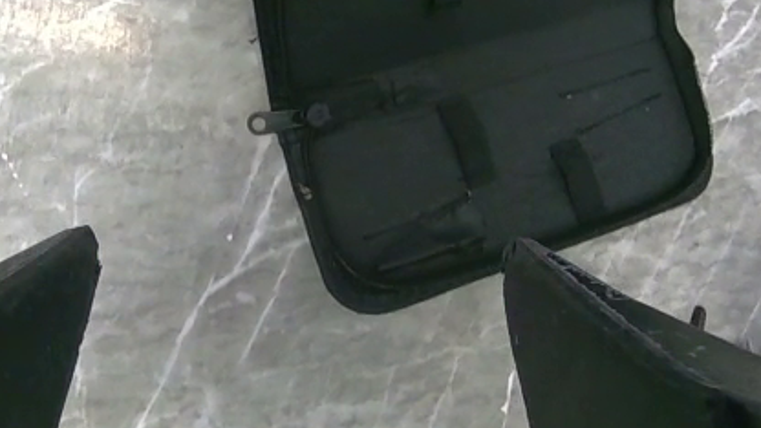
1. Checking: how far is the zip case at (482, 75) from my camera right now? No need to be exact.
348 mm
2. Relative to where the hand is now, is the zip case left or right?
right
